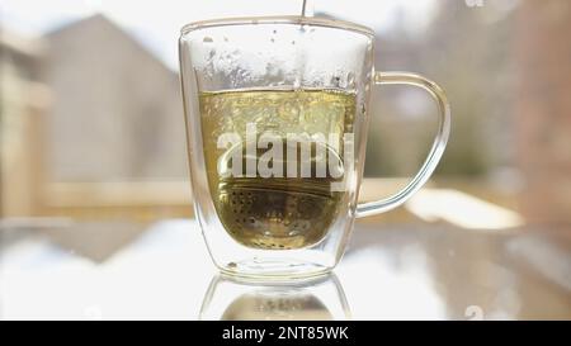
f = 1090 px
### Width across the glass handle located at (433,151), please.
about 4.5 cm

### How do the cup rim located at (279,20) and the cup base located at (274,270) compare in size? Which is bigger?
the cup rim

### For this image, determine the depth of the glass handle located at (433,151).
about 52.4 cm

